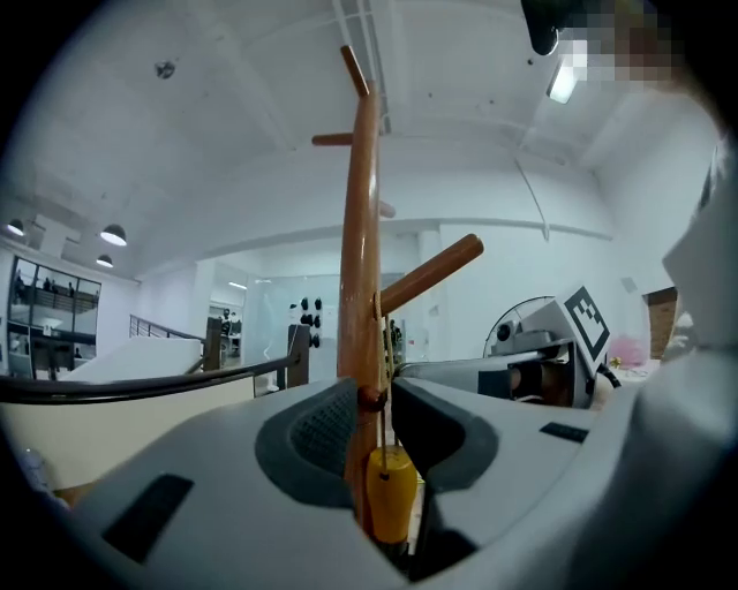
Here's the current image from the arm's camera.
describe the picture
A fisheye view from a gripper with grey jaws at a brown wooden stand with pegs, with a yellow object hanging by a cord, in a big white room with railings and hanging lamps.
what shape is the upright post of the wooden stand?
It's a tall, round pole like a long cylinder.
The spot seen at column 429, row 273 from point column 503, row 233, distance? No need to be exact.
1.7 meters
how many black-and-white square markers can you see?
Just one.
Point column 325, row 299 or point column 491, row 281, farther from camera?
point column 325, row 299
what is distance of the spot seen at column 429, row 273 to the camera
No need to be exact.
0.1 meters
